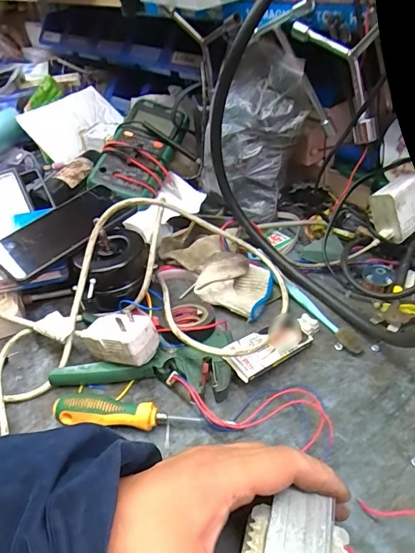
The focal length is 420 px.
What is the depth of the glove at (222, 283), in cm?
48.8
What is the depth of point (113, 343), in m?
0.37
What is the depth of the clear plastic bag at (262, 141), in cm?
52.1
